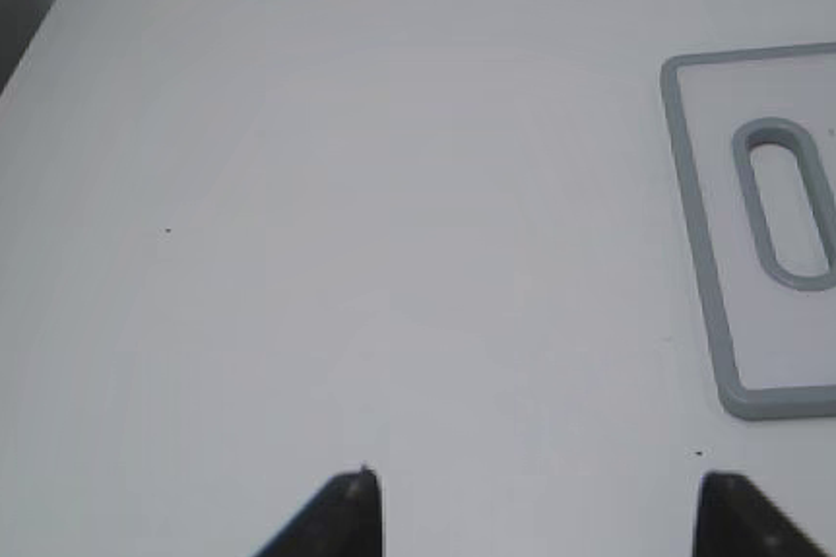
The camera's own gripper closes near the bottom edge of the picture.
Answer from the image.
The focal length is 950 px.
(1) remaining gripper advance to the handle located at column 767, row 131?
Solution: About 379 mm
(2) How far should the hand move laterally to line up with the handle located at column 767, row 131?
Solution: Right: 121 mm
